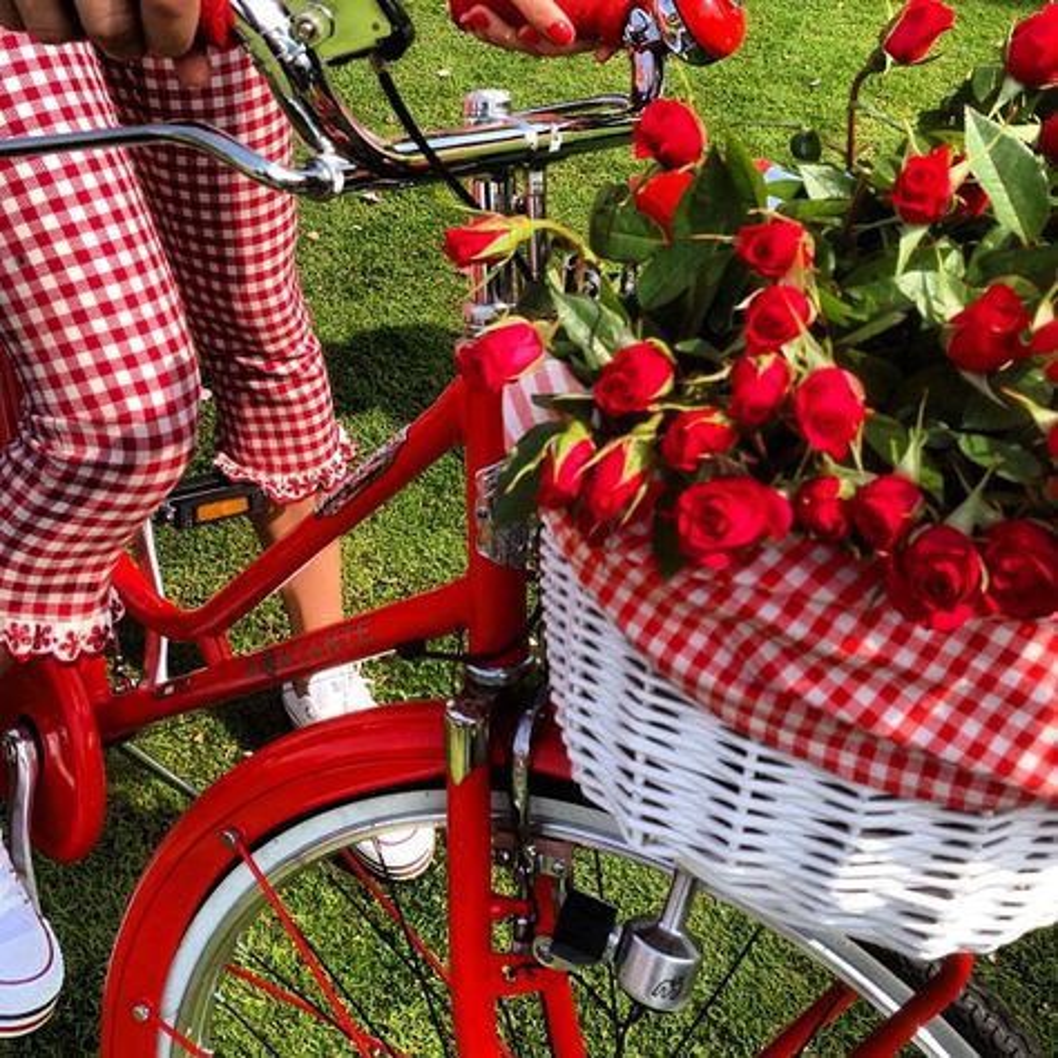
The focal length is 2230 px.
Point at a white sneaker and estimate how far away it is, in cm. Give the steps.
Location: (338, 701)
Endpoints: (318, 672), (409, 880)
Apparent size = √((409 − 318)² + (880 − 672)²) = 227 px
Actual size ≈ 20.4 cm
Distance from the camera = focal length × actual size ÷ apparent size = 2230 × 20.4 ÷ 227 = 200.4 cm
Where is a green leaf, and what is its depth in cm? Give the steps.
Location: (1007, 177)
Endpoints: (969, 108), (1039, 235)
Apparent size = √((1039 − 969)² + (235 − 108)²) = 145 px
Actual size ≈ 7.4 cm
Distance from the camera = focal length × actual size ÷ apparent size = 2230 × 7.4 ÷ 145 = 113.8 cm
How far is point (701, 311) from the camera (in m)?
1.156
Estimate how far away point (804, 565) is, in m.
1.126
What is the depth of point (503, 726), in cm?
139.4
